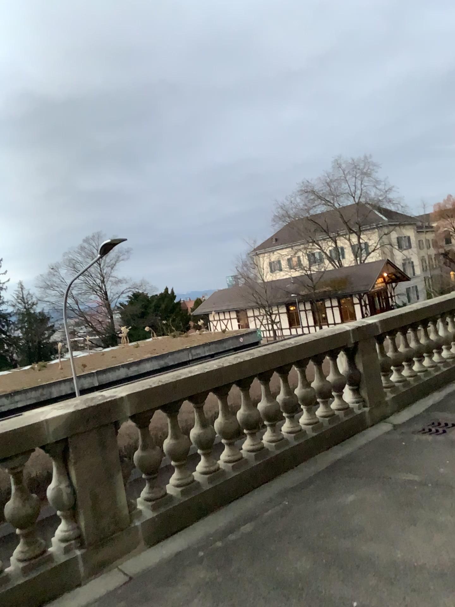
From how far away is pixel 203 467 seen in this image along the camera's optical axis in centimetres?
399

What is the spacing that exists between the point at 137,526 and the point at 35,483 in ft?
2.57

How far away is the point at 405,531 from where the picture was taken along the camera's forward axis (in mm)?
2961

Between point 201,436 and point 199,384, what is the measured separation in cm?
44

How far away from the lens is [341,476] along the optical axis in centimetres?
403

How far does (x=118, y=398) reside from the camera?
135 inches

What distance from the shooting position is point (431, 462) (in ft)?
12.9

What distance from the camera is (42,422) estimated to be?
10.2 feet

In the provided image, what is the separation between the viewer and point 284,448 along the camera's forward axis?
14.6 ft

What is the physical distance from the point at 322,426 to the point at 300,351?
77 cm

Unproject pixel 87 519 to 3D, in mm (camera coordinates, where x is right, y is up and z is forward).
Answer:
(-889, -1424, 3215)

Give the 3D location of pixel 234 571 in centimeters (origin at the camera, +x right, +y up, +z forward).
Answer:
(5, -158, 290)

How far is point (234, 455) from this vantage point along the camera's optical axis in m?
4.18

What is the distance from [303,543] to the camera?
10.1ft

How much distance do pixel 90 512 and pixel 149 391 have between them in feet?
2.89

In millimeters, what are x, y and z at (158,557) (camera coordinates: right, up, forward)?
(-438, -1686, 3252)
